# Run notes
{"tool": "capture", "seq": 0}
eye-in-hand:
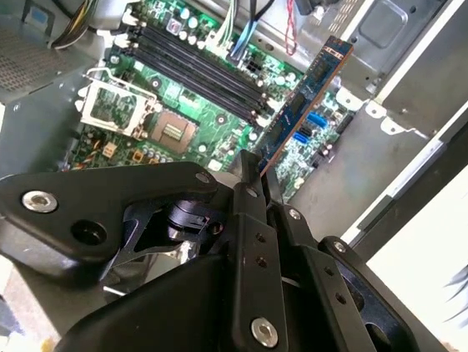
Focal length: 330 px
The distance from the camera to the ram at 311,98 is 0.136 m.
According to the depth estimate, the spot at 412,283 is 0.908 m from the camera.
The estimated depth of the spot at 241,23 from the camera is 0.313 m.
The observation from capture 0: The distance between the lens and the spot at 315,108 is 0.342 m.
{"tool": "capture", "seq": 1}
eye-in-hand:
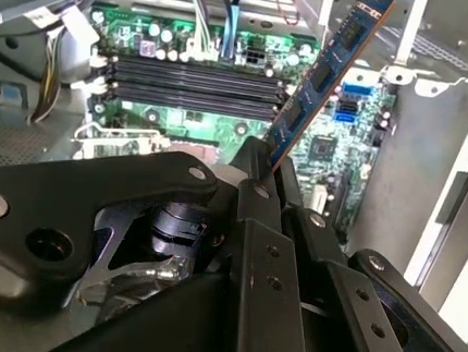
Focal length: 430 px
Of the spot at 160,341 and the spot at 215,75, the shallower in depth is the spot at 160,341.
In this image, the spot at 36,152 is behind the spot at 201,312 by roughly 0.232 m.
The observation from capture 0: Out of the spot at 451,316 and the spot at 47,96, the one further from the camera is the spot at 451,316.
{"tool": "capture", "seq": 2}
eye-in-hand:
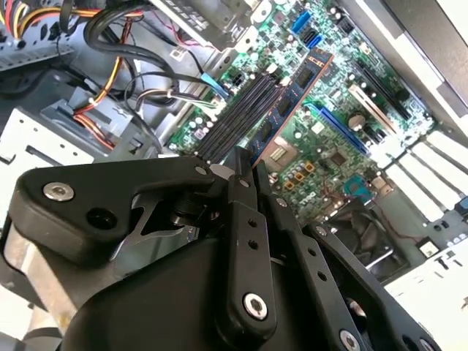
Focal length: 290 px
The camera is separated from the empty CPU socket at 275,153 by 0.378 m.
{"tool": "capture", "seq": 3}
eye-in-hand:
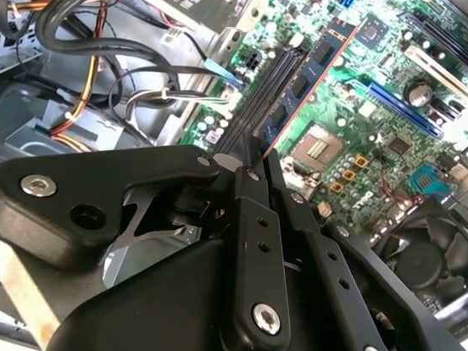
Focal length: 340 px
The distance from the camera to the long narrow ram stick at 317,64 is 0.147 m.
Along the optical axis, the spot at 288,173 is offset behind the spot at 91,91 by 0.090 m.
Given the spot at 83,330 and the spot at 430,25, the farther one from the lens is the spot at 430,25.
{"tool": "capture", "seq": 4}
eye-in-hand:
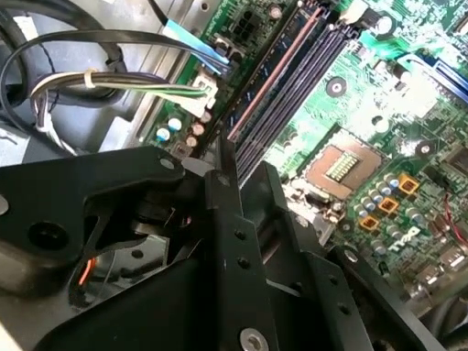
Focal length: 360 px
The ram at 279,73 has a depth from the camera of 0.169 m.
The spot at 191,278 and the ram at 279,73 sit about 0.117 m from each other.
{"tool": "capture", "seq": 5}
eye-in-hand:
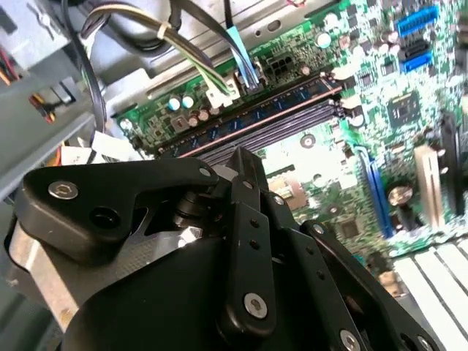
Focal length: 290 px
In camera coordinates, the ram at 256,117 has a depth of 0.183 m.
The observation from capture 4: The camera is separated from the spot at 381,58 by 0.203 m.
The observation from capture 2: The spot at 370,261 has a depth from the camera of 0.289 m.
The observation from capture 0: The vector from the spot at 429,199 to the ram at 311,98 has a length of 0.132 m.
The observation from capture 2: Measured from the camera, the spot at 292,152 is 0.376 m away.
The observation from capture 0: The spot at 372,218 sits 0.224 m from the camera.
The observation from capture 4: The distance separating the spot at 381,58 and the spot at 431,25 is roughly 0.029 m.
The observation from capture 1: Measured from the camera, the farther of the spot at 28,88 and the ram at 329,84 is the spot at 28,88.
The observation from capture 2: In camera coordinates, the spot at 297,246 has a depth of 0.091 m.
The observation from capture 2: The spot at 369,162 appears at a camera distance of 0.388 m.
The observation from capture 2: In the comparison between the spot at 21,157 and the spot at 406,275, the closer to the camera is the spot at 21,157.
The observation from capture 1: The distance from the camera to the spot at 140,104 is 0.354 m.
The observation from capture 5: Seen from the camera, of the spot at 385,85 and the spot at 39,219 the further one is the spot at 385,85.
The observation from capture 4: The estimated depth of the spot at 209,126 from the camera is 0.214 m.
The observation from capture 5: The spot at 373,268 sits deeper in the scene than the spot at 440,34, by 0.096 m.
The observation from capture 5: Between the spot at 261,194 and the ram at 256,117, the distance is 0.072 m.
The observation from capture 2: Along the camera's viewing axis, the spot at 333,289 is 0.079 m out.
